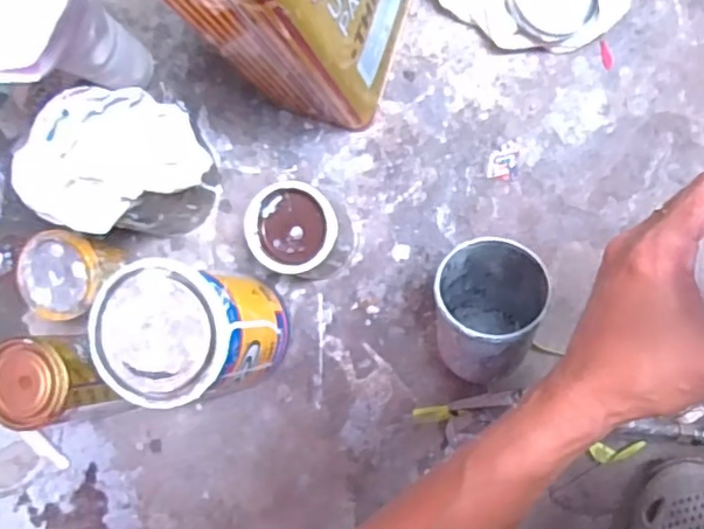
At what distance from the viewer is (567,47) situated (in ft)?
1.86

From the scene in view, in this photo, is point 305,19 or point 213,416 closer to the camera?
point 305,19

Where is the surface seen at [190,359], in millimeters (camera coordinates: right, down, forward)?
(-113, 71, 492)

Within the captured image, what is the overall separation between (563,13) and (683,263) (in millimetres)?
352

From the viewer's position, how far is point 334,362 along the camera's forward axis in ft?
1.98

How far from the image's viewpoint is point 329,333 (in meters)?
0.60

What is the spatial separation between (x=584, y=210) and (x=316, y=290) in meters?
0.25

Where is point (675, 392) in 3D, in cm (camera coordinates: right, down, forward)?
(14.7, 5.8, 27.7)

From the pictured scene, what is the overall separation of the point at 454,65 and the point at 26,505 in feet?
1.94

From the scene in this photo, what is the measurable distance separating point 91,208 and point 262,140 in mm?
177

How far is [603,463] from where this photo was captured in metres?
0.53

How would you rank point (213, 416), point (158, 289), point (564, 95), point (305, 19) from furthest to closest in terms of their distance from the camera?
point (213, 416) > point (564, 95) > point (158, 289) > point (305, 19)

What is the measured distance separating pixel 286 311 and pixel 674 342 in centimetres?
39.7

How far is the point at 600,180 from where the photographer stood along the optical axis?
21.94 inches

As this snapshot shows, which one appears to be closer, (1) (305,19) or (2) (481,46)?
(1) (305,19)

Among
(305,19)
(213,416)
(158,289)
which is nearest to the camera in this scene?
(305,19)

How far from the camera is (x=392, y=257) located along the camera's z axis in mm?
598

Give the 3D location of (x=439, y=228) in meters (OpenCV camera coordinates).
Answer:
(0.081, -0.030, 0.591)

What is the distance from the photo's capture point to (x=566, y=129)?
22.36 inches

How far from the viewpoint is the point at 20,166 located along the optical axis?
51.9 centimetres

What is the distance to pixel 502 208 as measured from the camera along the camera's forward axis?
22.70 inches

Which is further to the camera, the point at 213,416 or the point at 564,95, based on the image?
the point at 213,416

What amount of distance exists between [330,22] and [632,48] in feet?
0.90
